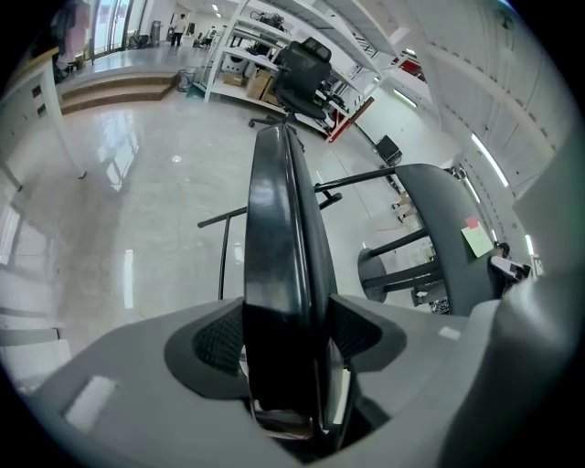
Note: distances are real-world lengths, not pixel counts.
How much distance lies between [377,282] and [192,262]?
1.25 metres

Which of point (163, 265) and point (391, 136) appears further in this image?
point (391, 136)

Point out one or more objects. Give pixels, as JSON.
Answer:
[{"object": "seat", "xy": [297, 102]}]

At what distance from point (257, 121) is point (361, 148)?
3662mm

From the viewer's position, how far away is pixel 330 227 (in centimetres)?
115.1

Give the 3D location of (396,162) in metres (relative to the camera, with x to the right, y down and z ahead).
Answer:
(3.855, -2.492, 3.863)

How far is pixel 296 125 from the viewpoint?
181.9 cm

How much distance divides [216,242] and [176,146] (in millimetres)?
784

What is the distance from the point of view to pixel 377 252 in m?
1.24

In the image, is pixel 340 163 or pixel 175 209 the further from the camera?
pixel 340 163

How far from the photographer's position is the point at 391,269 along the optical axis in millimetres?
1478

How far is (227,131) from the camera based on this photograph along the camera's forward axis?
3.367ft

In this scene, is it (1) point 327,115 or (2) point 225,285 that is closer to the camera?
(2) point 225,285

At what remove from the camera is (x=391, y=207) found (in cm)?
257.8

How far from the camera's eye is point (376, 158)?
12.394 ft

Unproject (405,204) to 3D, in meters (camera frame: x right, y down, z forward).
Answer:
(2.584, -0.616, 2.473)

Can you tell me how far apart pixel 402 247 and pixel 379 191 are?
1.25m

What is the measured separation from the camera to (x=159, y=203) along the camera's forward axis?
1.837 ft
